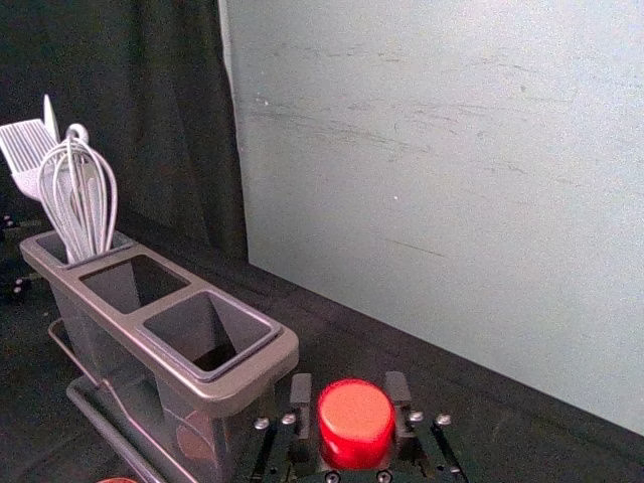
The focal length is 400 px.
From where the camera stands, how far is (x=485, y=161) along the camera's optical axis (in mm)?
633

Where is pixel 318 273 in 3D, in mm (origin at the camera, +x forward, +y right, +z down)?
(953, -7, 74)

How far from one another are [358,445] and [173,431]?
158mm

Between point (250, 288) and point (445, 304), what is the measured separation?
0.42 meters

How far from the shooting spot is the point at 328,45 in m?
0.72

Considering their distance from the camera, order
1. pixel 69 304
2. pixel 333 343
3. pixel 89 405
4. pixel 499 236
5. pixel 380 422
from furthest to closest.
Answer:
pixel 499 236
pixel 333 343
pixel 89 405
pixel 69 304
pixel 380 422

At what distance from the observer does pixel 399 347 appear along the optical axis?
0.44m

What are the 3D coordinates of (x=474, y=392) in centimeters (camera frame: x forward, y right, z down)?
(38.2, 14.8, 14.6)

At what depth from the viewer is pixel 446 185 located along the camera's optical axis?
2.252 feet

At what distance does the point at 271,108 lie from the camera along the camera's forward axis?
85.3cm

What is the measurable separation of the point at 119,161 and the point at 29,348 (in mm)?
527

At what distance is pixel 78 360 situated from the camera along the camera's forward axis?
0.30 meters

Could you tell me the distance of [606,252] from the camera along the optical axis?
0.58m

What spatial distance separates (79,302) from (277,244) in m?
0.76

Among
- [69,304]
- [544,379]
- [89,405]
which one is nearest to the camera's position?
[69,304]

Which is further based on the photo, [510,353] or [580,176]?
[510,353]

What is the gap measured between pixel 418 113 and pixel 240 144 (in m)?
0.45

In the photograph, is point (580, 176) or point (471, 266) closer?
point (580, 176)

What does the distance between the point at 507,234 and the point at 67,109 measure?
0.83m

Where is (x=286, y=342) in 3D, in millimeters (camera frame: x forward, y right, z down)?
(205, -18, 52)

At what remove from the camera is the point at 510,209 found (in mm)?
638

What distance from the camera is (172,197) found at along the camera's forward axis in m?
0.95

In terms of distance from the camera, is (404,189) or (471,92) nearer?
(471,92)
